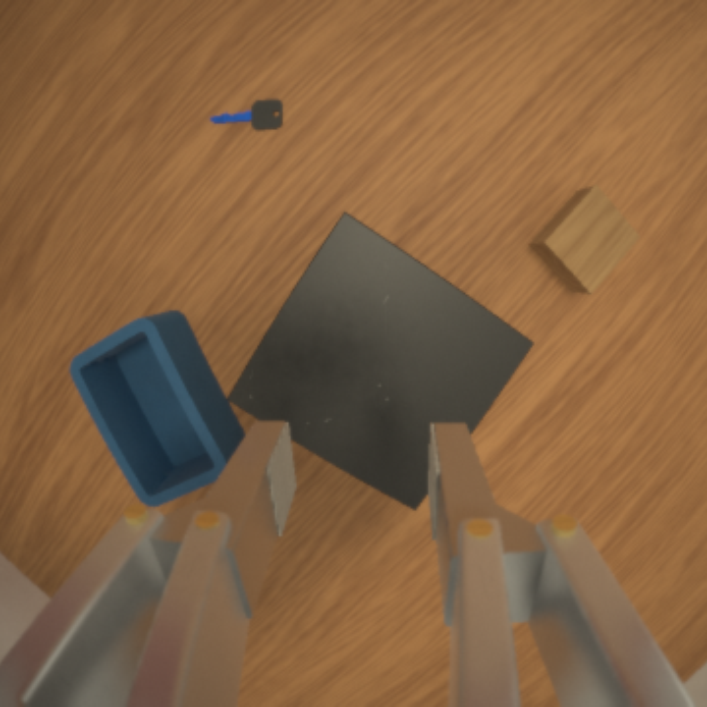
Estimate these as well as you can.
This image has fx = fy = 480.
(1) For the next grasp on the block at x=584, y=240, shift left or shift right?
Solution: right
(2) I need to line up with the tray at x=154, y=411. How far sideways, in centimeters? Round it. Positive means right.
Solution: -15
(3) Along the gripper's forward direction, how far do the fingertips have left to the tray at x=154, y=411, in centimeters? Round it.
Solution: 15
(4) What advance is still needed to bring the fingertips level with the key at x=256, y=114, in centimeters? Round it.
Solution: 19
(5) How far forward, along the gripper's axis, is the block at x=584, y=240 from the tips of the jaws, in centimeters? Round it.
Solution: 17
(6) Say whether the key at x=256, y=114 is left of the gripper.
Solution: yep
